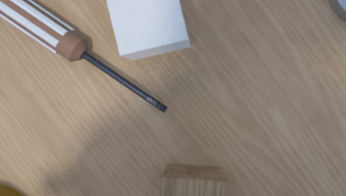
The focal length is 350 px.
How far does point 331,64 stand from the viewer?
16.0cm

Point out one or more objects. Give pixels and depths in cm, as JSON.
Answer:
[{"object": "screwdriver", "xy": [26, 15], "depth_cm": 15.9}]

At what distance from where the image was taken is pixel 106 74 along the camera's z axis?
170mm

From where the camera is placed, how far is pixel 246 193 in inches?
6.54

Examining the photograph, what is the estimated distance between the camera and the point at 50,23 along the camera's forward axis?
0.158m

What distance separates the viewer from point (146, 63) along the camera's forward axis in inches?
6.61
